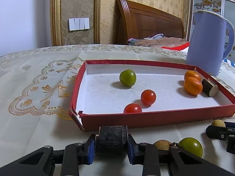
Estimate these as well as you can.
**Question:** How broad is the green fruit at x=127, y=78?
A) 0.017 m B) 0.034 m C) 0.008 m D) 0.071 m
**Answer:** B)

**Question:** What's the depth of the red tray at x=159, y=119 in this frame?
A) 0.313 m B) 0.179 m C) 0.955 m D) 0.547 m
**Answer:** B)

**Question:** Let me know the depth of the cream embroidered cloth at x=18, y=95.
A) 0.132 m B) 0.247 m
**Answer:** B)

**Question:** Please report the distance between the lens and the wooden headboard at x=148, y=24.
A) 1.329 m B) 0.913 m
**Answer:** A)

